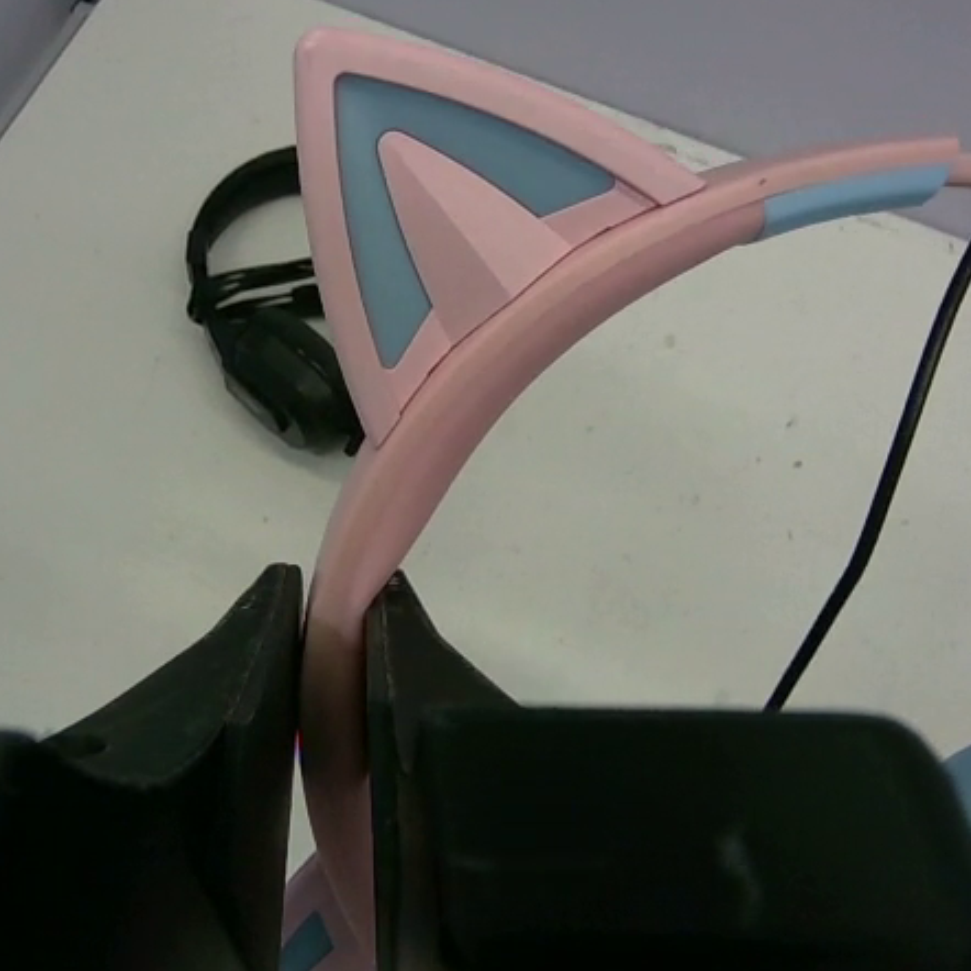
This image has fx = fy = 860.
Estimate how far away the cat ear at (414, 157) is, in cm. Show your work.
Real size ≈ 4.5 cm
Endpoints: (315, 32), (521, 291)
Size in the image = √((521 − 315)² + (291 − 32)²) = 331 px
Depth = focal length × real size / size in the image = 860 × 4.5 / 331 = 11.7 cm
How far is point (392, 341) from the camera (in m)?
0.115
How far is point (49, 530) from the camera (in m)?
0.496
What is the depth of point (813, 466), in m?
0.521
